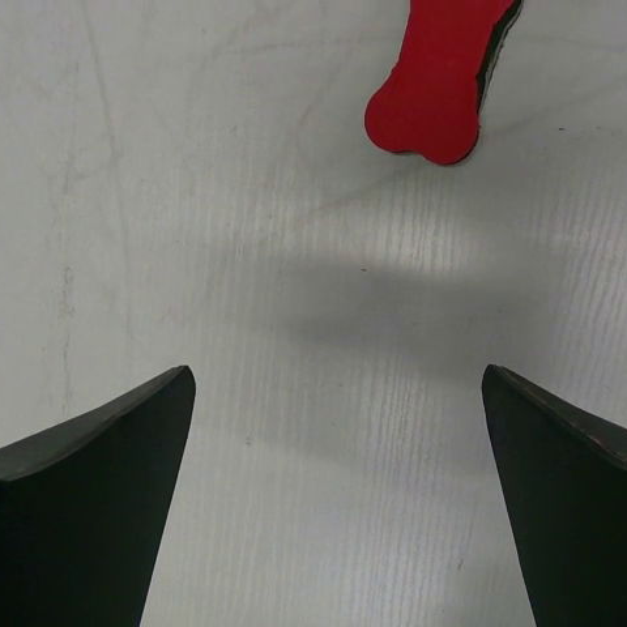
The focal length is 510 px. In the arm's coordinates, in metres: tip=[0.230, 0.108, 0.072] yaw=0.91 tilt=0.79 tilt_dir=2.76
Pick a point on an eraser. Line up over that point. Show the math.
Eraser: at (438, 79)
Spot straight below the gripper: (380, 343)
Gap right in the image ≈ 0.024 m
Gap up in the image ≈ 0.096 m
Image right, in the arm's axes = (cos(yaw), sin(yaw)) = (cos(0.91), sin(0.91)) = (0.614, 0.790)
Image up, in the arm's axes = (-sin(yaw), cos(yaw)) = (-0.790, 0.614)
Move = gap right × image right + gap up × image up = 0.024 × (0.614, 0.790) + 0.096 × (-0.790, 0.614) = (-0.061, 0.078) m
Goal = tip + move = (0.230, 0.108) + (-0.061, 0.078) = (0.169, 0.186) m
Length of the move = √((-0.061)² + 0.078²) = 0.099 m
Already lined up (within 0.02 m)? 0.099 ≥ 0.02, so no
